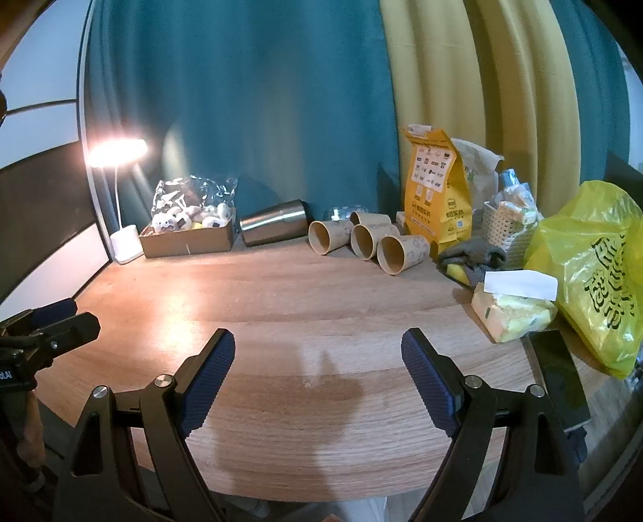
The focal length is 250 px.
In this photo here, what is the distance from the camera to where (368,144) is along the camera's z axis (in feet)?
1.823

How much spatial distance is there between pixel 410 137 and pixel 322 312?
1.262 feet

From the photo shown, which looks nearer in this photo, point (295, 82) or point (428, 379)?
point (428, 379)

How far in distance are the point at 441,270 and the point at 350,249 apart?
0.651ft

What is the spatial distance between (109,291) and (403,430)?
60.9 centimetres

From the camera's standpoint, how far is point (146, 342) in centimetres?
29.7

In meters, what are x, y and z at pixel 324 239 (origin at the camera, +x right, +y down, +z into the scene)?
(0.010, -0.051, 0.537)

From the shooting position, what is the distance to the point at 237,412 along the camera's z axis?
21.9 centimetres

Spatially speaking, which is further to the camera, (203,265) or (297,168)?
(297,168)

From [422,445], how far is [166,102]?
0.791 meters

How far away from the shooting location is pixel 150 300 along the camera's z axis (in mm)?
389

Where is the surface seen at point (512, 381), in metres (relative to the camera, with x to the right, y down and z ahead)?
(0.233, 0.143, 0.204)

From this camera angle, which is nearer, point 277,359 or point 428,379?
point 428,379

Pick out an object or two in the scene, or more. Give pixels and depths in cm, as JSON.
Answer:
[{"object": "orange bag", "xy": [436, 193], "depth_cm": 41.0}]

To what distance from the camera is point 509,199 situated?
350mm

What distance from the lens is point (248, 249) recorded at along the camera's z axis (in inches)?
21.68

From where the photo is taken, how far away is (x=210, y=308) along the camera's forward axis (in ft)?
1.227

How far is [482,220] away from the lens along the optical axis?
434mm
